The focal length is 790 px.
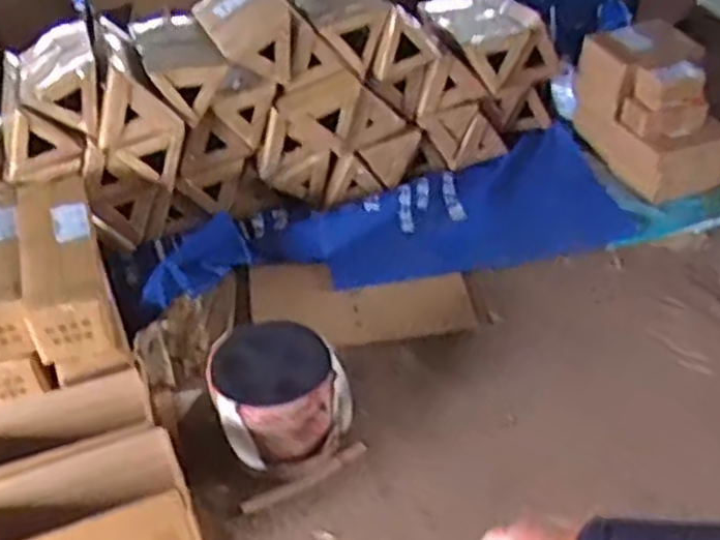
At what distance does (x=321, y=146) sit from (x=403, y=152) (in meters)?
0.305

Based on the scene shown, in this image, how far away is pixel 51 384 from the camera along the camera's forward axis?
165.4 centimetres

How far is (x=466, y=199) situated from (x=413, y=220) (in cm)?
17.4

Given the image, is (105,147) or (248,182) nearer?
(105,147)

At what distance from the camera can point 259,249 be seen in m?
2.243

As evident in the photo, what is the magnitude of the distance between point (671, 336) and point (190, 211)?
4.298 ft

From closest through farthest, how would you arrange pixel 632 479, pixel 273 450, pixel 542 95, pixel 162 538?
pixel 162 538, pixel 273 450, pixel 632 479, pixel 542 95

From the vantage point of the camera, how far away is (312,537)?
5.156ft

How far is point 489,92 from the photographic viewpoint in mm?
2461

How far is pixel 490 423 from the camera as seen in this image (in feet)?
6.741

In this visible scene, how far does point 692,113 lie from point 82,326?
6.469ft

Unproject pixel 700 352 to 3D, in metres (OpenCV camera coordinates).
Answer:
(0.850, 0.205, 1.996)

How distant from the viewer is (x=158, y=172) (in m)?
2.071

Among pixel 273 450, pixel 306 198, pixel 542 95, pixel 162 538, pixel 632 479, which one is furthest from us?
pixel 542 95

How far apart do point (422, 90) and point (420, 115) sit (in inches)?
3.33

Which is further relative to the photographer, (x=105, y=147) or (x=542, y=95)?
(x=542, y=95)

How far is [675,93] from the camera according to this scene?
8.089ft

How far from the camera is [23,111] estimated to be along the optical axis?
1879mm

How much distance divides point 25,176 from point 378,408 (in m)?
1.074

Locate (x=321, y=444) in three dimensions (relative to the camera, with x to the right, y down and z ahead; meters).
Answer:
(-0.081, 0.363, 1.642)

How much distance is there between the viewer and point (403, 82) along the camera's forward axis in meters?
2.279

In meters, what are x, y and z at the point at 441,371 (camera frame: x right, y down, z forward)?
(0.208, 0.261, 2.028)
